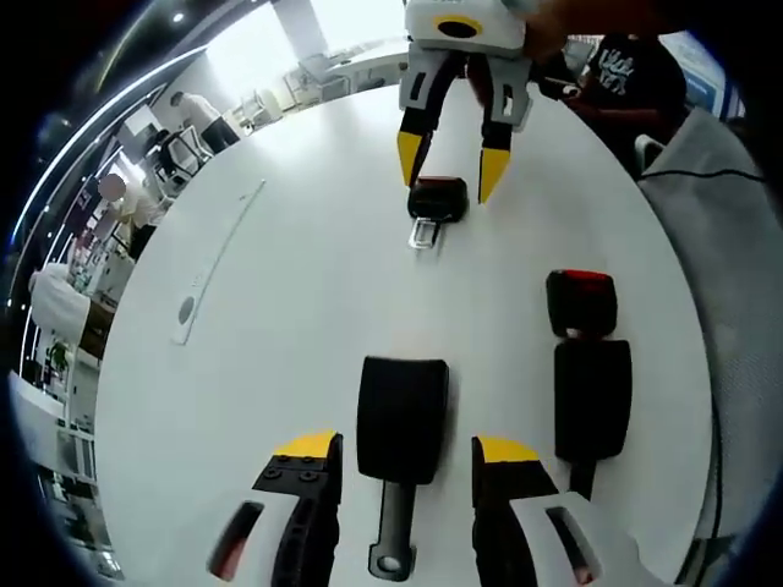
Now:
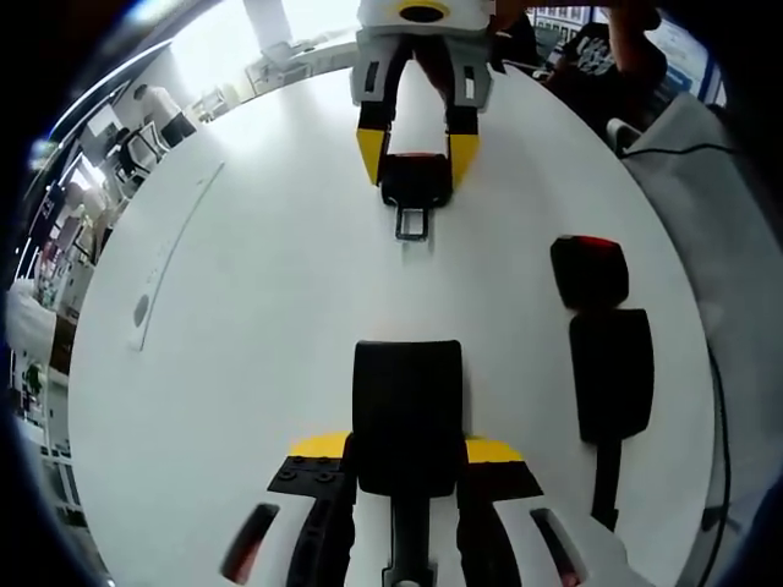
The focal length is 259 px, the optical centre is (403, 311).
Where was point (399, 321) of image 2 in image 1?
[406, 335]
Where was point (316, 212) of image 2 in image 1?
[346, 234]
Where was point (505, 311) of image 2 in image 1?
[499, 333]
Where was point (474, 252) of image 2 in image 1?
[477, 278]
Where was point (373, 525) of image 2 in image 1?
[363, 503]
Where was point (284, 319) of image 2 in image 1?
[313, 326]
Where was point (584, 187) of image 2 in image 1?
[596, 214]
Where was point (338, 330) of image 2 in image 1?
[353, 342]
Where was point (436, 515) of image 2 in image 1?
[419, 499]
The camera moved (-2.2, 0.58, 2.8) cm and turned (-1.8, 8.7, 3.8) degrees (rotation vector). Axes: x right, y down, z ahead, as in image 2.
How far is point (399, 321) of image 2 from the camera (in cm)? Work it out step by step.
Same point in image 1: (406, 335)
Lens distortion: small
With the camera's turn undone = (406, 335) rotated by (1.8, -8.7, -3.8) degrees = (368, 328)
Parallax in x = 368 − 399 = -31 px
Pixels from centre = 368 − 403 = -35 px
Depth = (focal length × move right − pixels from centre × move ahead) ÷ parallax = (259 × (-2.2) − (-35) × 2.8) ÷ (-31) = (-569.8 − (-98)) ÷ (-31) = -471.8 ÷ (-31) = 15.2 cm
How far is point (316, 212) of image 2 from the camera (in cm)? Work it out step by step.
Same point in image 1: (346, 234)
Lens distortion: too large to triangulate
Depth by eye ≈ 19.3 cm
